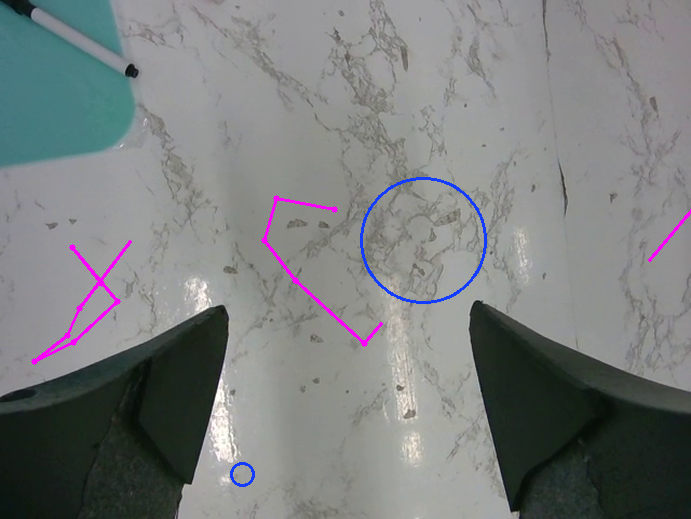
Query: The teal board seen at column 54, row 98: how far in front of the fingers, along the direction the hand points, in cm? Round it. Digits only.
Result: 19
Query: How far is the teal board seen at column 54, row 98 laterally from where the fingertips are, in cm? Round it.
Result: left: 21
